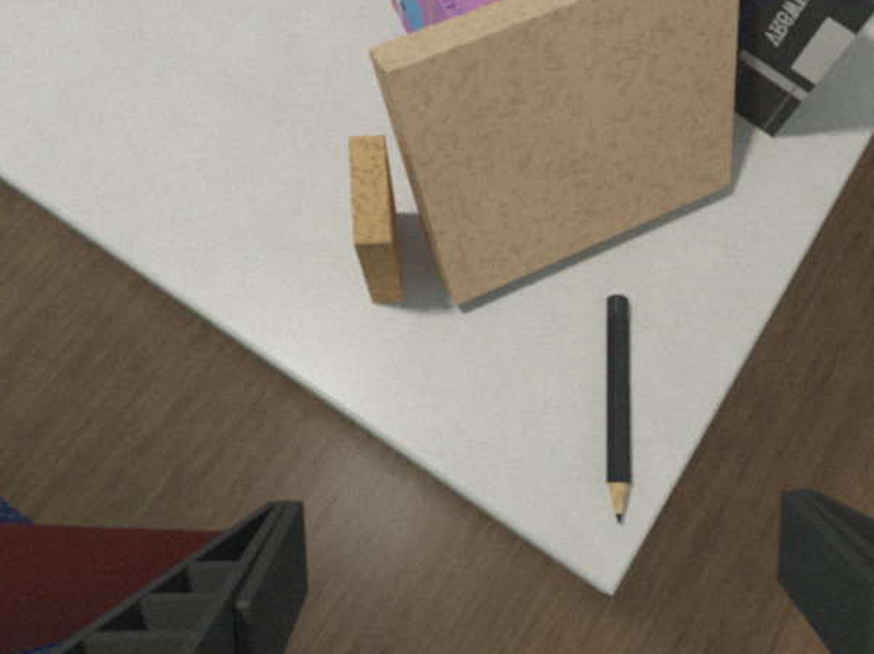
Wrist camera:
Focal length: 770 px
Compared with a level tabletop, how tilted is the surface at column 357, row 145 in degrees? About 2 degrees.
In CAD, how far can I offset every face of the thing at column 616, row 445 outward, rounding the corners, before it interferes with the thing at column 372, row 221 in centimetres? About 9.6 centimetres.
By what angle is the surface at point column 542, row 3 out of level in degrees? About 30 degrees.
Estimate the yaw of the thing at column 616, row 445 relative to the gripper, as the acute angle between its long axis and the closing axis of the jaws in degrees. About 86 degrees.
